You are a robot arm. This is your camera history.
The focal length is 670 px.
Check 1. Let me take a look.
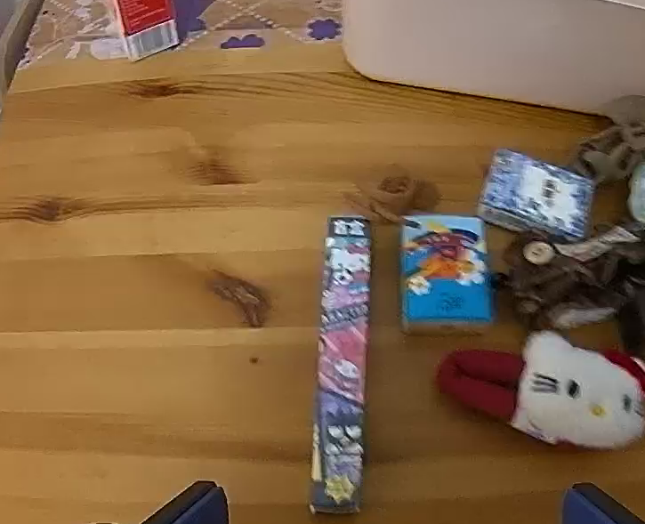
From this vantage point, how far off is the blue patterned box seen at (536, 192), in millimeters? 389mm
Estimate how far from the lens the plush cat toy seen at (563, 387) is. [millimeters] 334mm
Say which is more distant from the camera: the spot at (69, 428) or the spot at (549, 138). The spot at (549, 138)
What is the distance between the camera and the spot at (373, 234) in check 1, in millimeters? 398mm
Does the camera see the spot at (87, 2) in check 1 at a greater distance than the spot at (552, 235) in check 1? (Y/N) Y
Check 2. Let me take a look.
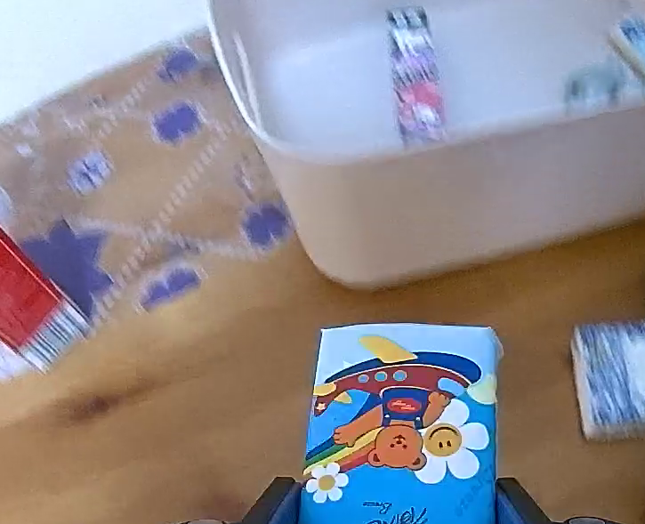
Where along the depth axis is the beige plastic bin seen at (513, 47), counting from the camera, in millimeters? 422mm
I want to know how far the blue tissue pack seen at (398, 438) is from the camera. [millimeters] 133mm
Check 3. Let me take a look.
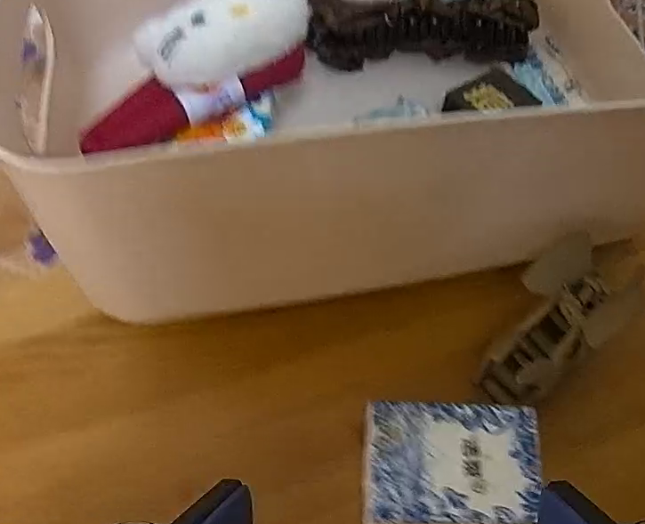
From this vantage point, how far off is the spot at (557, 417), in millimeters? 263mm
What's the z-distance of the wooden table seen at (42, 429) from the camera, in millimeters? 264mm
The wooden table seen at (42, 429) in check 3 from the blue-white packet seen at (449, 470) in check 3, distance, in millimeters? 175mm
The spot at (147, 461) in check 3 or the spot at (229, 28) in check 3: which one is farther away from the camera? The spot at (229, 28) in check 3
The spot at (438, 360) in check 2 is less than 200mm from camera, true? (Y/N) Y
